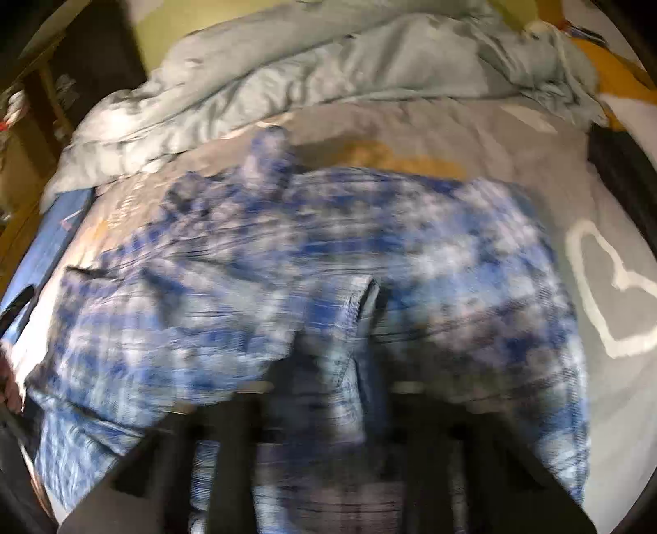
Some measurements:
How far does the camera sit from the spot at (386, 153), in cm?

25.0

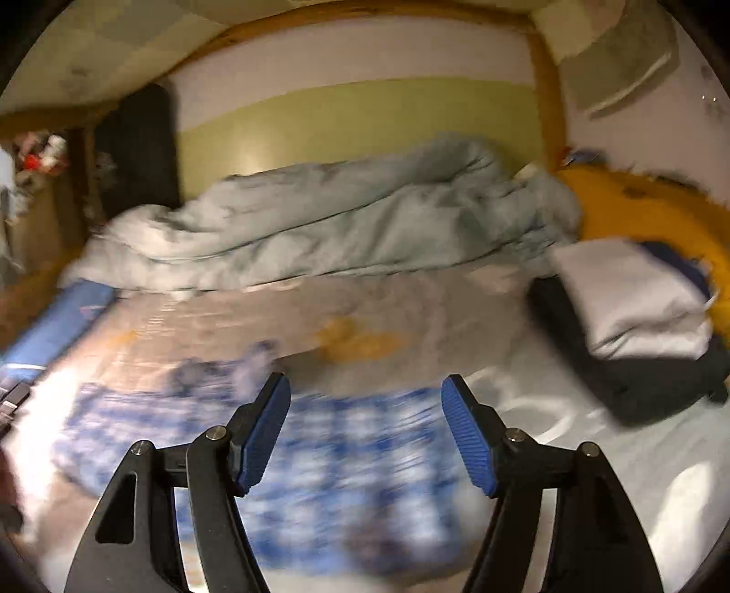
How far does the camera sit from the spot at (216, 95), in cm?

72.4

